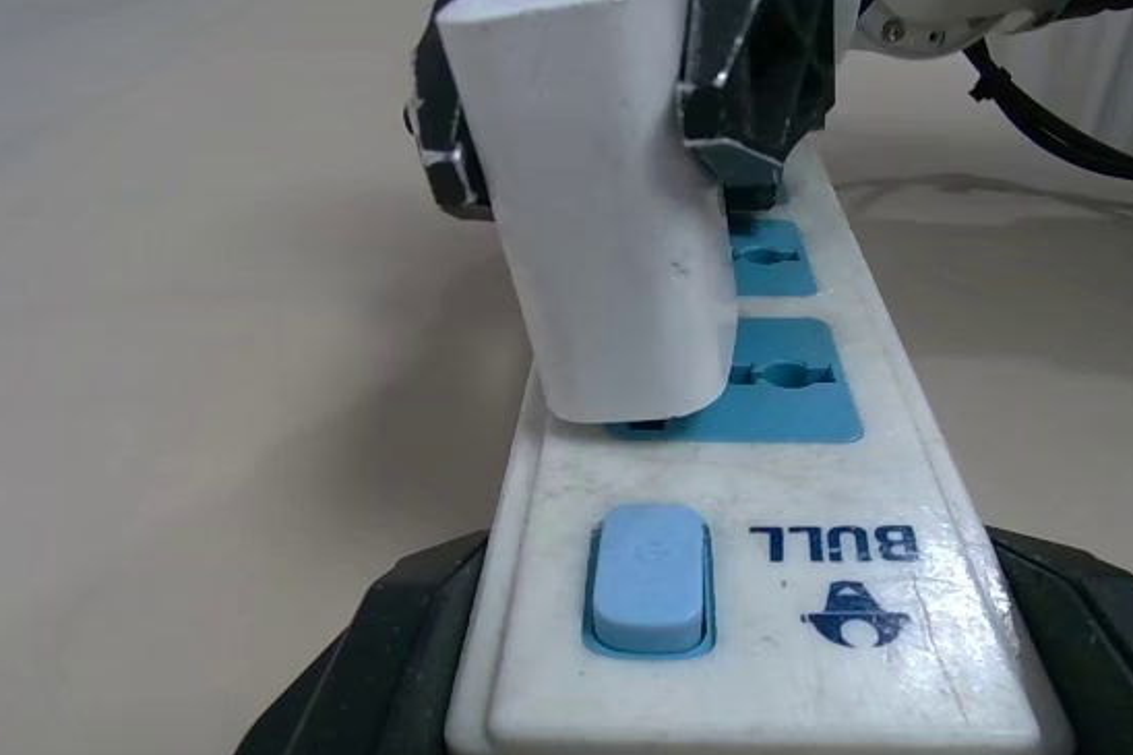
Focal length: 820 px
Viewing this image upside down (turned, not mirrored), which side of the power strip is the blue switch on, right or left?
Right

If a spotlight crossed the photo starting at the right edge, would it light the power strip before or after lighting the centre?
Before

